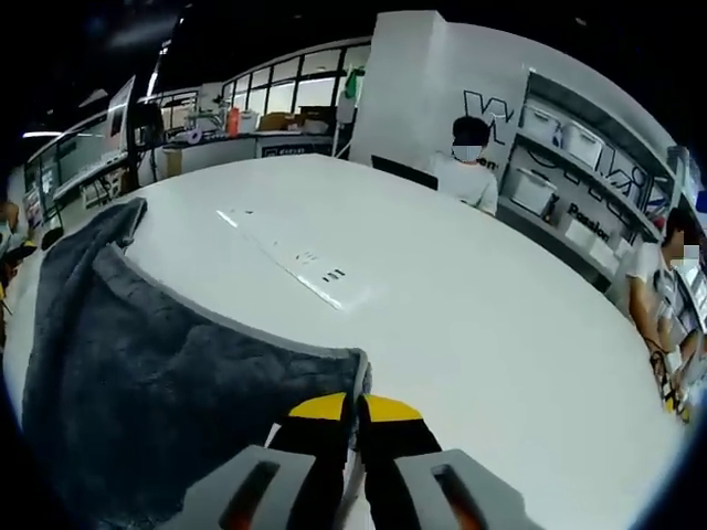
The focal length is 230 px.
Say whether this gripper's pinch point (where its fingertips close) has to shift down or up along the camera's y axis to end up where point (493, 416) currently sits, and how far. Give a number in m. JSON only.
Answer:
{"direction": "down", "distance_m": 0.052}

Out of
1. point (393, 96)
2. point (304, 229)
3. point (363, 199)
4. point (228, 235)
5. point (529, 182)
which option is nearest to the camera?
point (228, 235)

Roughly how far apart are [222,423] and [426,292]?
23.0 cm

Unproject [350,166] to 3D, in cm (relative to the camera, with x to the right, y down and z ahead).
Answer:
(-1.9, -43.6, 79.0)

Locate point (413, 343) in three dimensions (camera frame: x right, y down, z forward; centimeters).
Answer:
(5.0, 5.3, 19.2)

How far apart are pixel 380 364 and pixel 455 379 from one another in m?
0.065

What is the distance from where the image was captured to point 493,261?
356mm

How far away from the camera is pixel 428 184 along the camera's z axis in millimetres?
784

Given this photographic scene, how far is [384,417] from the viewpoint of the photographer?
80 millimetres

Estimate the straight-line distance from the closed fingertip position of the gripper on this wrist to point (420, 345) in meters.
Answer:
0.079

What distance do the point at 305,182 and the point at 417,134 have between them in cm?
201.0

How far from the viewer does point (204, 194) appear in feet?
1.325

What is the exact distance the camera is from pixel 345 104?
5.994 ft

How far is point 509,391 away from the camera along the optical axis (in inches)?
6.25

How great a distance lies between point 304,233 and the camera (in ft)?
1.027

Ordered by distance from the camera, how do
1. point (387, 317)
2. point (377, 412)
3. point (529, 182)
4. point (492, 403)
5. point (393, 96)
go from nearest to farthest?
point (377, 412) → point (492, 403) → point (387, 317) → point (529, 182) → point (393, 96)

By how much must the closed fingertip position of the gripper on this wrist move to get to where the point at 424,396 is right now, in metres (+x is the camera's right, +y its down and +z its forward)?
(0.040, 0.029, 0.025)

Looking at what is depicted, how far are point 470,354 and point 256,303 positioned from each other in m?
0.202

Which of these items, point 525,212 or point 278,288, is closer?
point 278,288

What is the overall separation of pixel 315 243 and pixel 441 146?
219.2 centimetres

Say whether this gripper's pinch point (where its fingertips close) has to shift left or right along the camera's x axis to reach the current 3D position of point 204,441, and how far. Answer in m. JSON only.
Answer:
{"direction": "left", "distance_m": 0.094}

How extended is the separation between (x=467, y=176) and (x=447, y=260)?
117.1 cm

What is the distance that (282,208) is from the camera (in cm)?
37.7

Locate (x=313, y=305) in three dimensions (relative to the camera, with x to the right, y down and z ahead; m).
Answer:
(-0.039, 0.020, 0.210)

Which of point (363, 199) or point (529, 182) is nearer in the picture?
point (363, 199)

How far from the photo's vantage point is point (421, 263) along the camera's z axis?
30.1 centimetres

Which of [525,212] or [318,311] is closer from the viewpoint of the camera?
[318,311]
